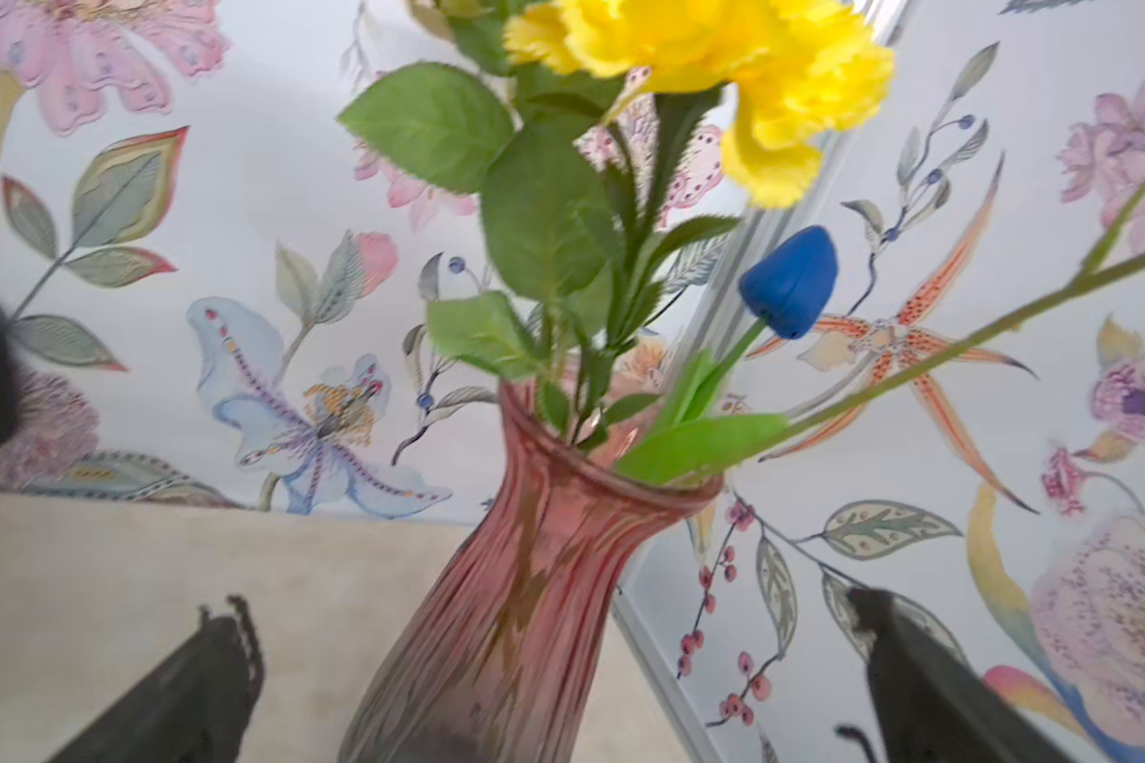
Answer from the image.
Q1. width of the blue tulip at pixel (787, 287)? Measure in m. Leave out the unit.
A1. 0.039

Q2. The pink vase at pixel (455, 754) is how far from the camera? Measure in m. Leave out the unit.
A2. 0.260

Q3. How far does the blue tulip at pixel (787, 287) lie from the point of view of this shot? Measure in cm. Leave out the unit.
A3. 25.3

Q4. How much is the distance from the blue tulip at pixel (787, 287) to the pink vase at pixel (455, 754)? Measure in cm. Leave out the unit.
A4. 22.4

